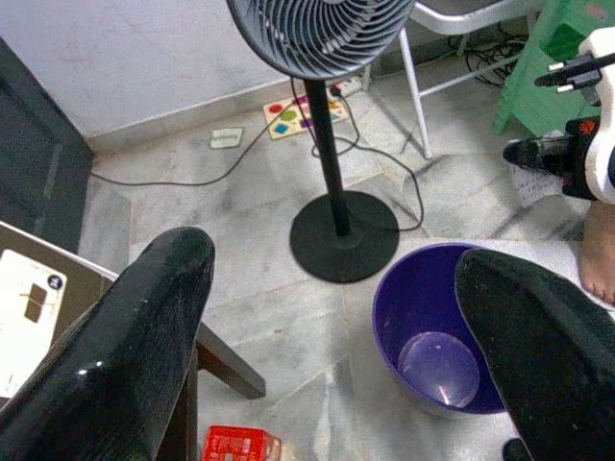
**Question:** Would the spot at pixel [496, 285] be more than 0.049 meters from the camera in this shot? True or false?
**Answer:** true

**Question:** Would the spot at pixel [404, 22] be more than 0.3 meters from the camera in this shot? True or false?
**Answer:** true

**Question:** Would the spot at pixel [320, 441] be more than 2 meters from the camera in this shot? True or false?
**Answer:** false

**Question:** Would the spot at pixel [560, 440] be more than 0.12 meters from the camera in this shot? True or false?
**Answer:** false

**Question:** Would the spot at pixel [470, 180] be more than 2 meters from the camera in this shot? True or false?
**Answer:** false

**Question:** Would the spot at pixel [20, 369] be more than 0.13 meters from the camera in this shot? True or false?
**Answer:** true

**Question:** Please tell me the depth of the spot at pixel [210, 126] as seen from the camera. Round it. Use a full sentence.
**Answer:** Along the camera's viewing axis, the spot at pixel [210, 126] is 1.38 meters out.

